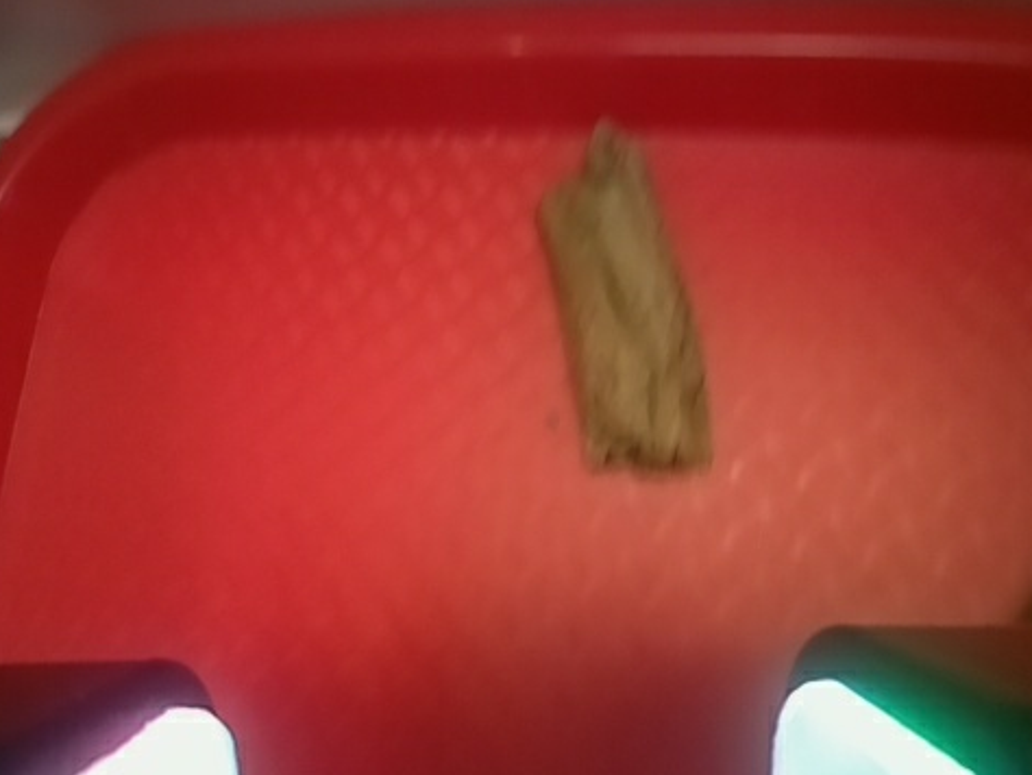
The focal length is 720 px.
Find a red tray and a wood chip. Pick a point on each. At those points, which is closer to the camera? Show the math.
Red tray: at (247, 68), depth ~ 15.3 cm
Wood chip: at (625, 316), depth ~ 13.0 cm
Compare the depths: 13.0 < 15.3
Closer to the camera: wood chip
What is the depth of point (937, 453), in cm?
12.4
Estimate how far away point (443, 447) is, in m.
0.144
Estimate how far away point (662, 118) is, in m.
0.142
